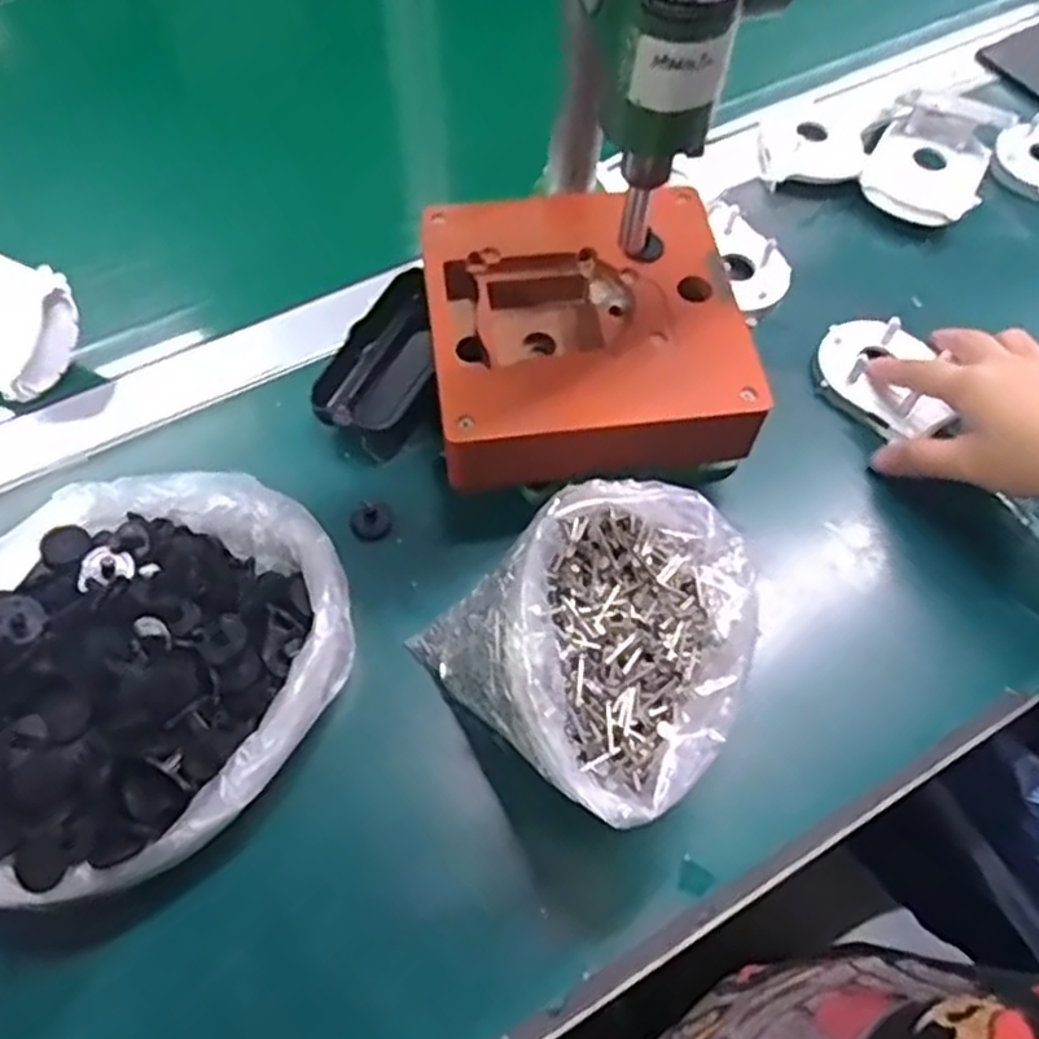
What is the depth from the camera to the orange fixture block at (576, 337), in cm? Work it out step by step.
Opposite edges: (432, 342), (756, 344)
Real size parallel to the image plane ≈ 17.2 cm
Size in pixels = √((756 − 432)² + (344 − 342)²) = 324 px
Focal length ≈ 870 px
Depth = focal length × real size ÷ size in pixels = 870 × 17.2 ÷ 324 = 46.2 cm
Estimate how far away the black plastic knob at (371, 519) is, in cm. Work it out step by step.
Opposite edges: (349, 521), (393, 521)
Real size parallel to the image plane ≈ 2.3 cm
Size in pixels = 393 − 349 = 44 px
Depth = focal length × real size ÷ size in pixels = 870 × 2.3 ÷ 44 = 45.5 cm
